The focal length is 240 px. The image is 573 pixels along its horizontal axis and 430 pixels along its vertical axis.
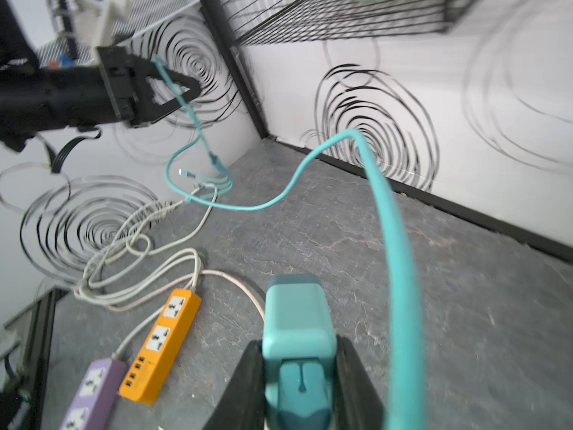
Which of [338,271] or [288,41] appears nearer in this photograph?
[338,271]

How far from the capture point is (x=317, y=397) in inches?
2.53

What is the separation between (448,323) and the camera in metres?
0.291

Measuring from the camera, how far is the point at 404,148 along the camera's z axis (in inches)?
17.31

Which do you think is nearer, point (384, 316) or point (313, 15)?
point (384, 316)

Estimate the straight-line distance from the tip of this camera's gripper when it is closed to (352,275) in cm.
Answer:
30.5

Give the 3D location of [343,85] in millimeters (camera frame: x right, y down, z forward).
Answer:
(114, -242, 473)

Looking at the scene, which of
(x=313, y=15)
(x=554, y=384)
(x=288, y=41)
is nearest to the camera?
(x=554, y=384)

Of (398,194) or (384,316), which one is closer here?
(384,316)

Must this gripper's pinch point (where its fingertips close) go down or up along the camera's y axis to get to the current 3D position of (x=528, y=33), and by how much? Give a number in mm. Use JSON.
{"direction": "up", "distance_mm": 222}

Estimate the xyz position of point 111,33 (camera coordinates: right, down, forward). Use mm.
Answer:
(-190, -185, 269)

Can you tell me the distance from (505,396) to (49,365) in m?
0.750

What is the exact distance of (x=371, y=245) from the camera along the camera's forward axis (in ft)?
1.312

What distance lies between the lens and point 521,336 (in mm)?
258

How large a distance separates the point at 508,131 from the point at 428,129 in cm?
10.6

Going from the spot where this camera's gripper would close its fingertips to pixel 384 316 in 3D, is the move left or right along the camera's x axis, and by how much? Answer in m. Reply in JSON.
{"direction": "right", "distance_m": 0.131}

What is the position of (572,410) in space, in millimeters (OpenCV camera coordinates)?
(268, 171, 213)

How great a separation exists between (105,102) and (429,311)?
1.475 feet

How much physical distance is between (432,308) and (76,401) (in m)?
0.546

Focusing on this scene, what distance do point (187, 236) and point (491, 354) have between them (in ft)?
1.927

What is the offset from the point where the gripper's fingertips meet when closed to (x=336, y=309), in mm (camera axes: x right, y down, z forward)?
(72, 81, 261)

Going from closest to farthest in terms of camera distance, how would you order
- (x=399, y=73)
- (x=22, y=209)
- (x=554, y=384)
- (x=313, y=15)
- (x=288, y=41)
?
(x=554, y=384) < (x=399, y=73) < (x=313, y=15) < (x=288, y=41) < (x=22, y=209)

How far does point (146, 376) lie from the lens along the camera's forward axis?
0.370 metres

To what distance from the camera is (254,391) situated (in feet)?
0.204

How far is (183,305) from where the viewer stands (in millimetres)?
431

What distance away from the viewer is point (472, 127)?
32.6 centimetres

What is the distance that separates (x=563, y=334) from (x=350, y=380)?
0.343 meters
